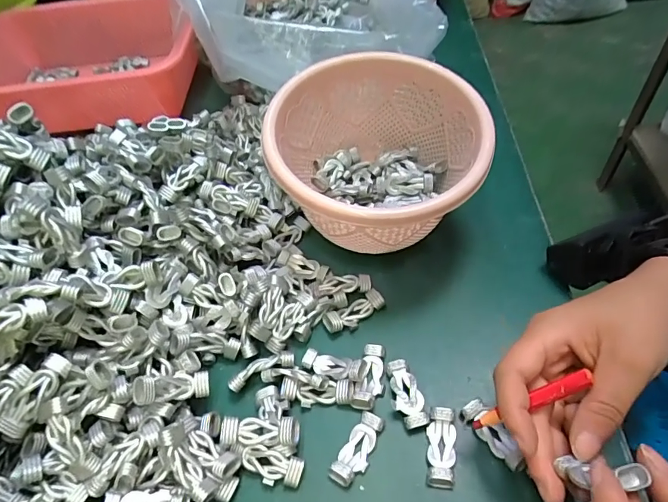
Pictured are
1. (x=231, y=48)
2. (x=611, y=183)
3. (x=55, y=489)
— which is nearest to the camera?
(x=55, y=489)

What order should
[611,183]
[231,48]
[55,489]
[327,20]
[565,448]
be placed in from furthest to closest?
[611,183] → [327,20] → [231,48] → [55,489] → [565,448]

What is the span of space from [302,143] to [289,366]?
0.553 feet

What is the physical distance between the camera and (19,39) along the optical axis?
542mm

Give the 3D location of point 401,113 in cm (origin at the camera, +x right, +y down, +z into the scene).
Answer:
(5.4, -10.9, 35.8)

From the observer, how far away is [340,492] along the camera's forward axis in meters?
0.242

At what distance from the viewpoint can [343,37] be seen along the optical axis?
1.193 feet

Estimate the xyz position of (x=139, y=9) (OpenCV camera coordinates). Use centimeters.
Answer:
(-24.2, -29.9, 57.2)

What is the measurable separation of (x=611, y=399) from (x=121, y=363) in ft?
0.869

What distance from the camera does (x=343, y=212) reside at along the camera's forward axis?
259mm

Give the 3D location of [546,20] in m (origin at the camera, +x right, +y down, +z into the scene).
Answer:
(1.046, -1.125, 2.203)

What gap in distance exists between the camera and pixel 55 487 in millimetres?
237

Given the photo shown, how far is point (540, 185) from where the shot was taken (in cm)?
135.8

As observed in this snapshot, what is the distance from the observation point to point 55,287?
0.807 feet

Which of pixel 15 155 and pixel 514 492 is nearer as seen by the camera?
pixel 514 492

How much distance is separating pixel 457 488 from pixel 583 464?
0.069 m

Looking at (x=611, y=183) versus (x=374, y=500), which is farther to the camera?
(x=611, y=183)

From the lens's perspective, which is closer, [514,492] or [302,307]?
[514,492]

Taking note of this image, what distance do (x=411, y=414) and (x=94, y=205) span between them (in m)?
0.239

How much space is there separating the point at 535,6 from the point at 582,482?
2531 mm

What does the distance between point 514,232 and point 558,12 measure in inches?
95.00

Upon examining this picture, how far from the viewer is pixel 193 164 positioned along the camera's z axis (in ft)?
1.149

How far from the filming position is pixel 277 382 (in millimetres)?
281
